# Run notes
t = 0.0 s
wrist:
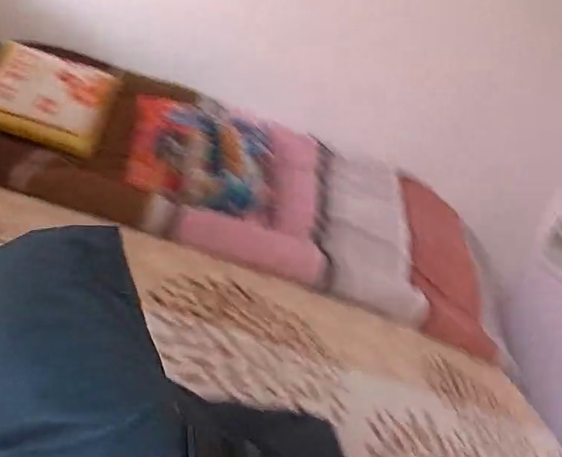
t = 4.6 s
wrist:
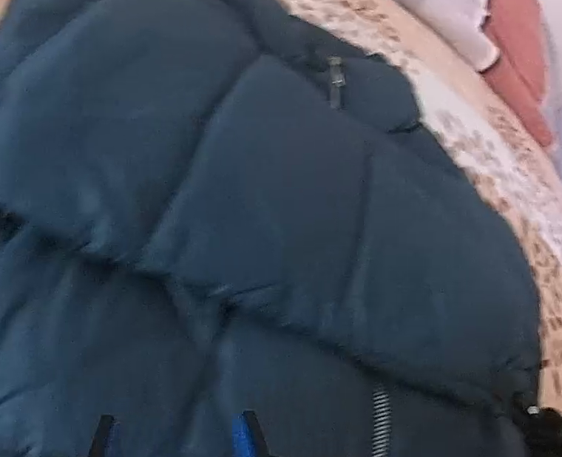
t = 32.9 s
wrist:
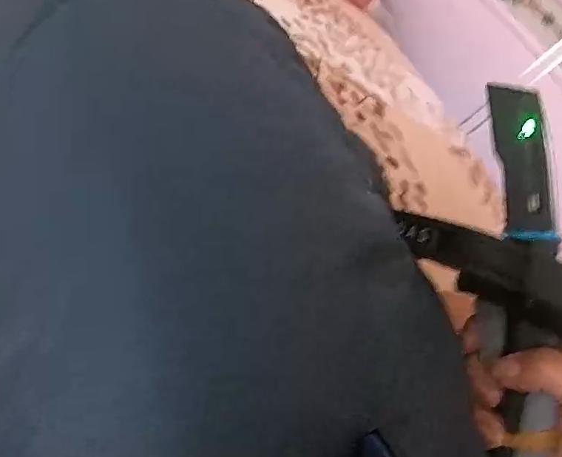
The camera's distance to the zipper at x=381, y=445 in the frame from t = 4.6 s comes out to 21.7 centimeters.
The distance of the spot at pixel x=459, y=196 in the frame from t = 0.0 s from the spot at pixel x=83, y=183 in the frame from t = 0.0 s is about 151.1 centimeters.
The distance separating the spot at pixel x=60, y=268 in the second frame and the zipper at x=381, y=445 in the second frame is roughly 18.1 centimeters.
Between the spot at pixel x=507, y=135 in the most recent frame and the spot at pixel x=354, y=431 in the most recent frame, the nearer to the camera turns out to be the spot at pixel x=354, y=431 in the most recent frame.
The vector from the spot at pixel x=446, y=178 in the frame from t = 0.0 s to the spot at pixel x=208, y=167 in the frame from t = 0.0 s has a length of 112.1 centimeters.
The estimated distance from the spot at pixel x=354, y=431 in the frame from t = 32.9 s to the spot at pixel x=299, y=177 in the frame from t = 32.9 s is 7.0 centimeters.
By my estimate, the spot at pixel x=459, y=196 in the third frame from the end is 184.6 centimeters from the camera.
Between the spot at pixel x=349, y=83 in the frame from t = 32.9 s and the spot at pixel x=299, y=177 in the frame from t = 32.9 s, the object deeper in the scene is the spot at pixel x=349, y=83 in the frame from t = 32.9 s.
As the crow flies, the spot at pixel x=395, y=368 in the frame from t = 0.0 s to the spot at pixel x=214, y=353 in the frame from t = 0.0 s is 44.5 centimeters.
